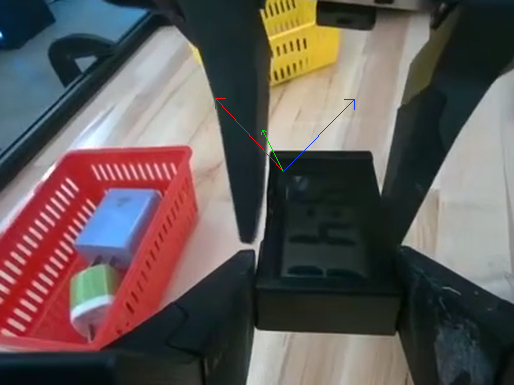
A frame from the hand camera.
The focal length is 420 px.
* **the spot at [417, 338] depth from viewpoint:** 8.6 centimetres
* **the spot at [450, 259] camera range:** 25.1 centimetres
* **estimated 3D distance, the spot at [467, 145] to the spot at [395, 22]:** 22.7 centimetres
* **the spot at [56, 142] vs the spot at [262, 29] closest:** The spot at [262, 29]
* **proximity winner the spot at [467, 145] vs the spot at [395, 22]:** The spot at [467, 145]
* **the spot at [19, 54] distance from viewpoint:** 311.2 centimetres
